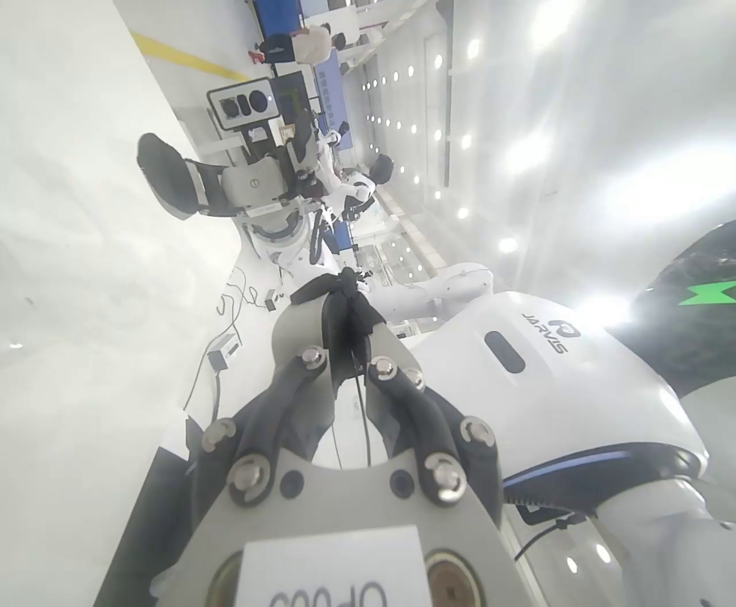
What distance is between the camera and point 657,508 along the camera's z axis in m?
0.247

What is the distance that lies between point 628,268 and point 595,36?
2.576 metres

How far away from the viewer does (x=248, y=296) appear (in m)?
2.216

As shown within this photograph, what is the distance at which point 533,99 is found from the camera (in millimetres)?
3565

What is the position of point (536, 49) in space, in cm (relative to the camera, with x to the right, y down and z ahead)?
(239.5, -330.6, 335.5)

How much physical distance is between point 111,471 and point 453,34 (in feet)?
22.373

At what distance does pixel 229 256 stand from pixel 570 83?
458.4cm

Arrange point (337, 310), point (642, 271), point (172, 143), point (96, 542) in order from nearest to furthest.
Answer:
point (337, 310) → point (96, 542) → point (172, 143) → point (642, 271)

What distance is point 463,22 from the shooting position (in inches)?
169.27

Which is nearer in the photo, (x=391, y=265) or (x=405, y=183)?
(x=391, y=265)

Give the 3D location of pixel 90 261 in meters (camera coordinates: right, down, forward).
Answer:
(-0.318, -0.048, 0.309)

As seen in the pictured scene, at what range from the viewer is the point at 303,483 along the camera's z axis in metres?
0.061

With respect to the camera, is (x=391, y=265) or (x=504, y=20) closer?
(x=504, y=20)

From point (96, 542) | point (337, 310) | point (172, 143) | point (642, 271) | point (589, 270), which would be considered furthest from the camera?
point (589, 270)

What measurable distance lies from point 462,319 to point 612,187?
4052mm

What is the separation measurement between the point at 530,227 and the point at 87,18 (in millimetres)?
5048

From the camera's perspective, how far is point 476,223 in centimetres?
531.9

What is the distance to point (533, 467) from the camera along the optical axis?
0.284 meters

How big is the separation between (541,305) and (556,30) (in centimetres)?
478.1

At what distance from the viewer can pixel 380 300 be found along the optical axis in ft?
2.050

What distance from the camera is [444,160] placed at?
572.4 cm

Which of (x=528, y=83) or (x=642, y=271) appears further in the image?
(x=528, y=83)

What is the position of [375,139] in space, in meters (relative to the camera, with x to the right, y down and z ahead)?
(0.575, -4.265, 6.765)
